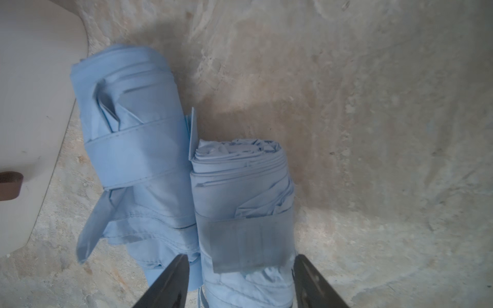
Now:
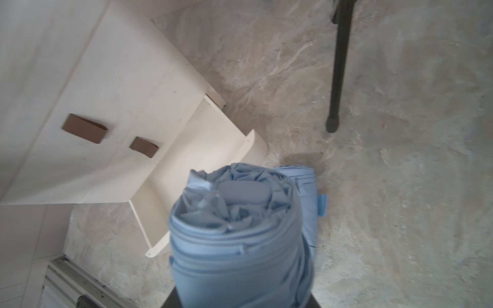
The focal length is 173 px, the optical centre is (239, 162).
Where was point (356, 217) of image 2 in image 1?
hidden
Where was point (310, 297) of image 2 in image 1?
on the gripper
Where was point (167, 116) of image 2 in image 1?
out of view
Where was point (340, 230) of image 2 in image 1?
hidden
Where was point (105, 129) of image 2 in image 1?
out of view
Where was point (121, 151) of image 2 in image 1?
out of view
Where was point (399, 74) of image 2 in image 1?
out of view
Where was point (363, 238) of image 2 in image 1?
hidden
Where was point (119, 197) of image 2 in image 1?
out of view
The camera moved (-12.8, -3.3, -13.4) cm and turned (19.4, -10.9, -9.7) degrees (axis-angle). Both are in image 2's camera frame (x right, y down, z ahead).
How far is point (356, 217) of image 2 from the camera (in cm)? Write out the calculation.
Same point in image 1: hidden, so can't triangulate
Estimated depth ≈ 24.7 cm
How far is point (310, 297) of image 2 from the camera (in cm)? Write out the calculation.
Same point in image 1: it moves with the camera, so can't triangulate
Estimated depth ≈ 6.3 cm
